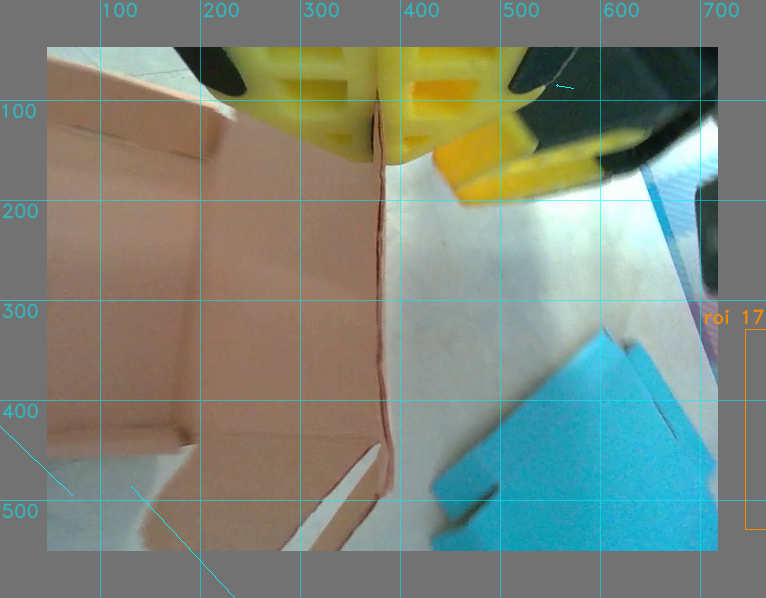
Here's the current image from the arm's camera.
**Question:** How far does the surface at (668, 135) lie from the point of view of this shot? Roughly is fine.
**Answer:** Its depth is about 153 mm.

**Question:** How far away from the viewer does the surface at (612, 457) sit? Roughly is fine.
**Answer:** Maybe 311 mm.

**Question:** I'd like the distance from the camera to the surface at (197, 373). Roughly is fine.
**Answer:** I'd say 195 mm.

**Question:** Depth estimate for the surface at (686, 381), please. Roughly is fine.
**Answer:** Roughly 454 mm.

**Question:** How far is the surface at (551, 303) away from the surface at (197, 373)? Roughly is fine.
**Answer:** That's roughly 291 mm.

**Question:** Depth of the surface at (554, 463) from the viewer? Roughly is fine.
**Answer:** Around 283 mm.

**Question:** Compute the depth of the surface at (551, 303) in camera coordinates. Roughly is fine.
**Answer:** 367 mm, roughly.

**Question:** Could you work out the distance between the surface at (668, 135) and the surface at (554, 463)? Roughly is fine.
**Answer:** Estimated: 215 mm.

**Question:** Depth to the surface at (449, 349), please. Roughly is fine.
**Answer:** About 293 mm from the camera.

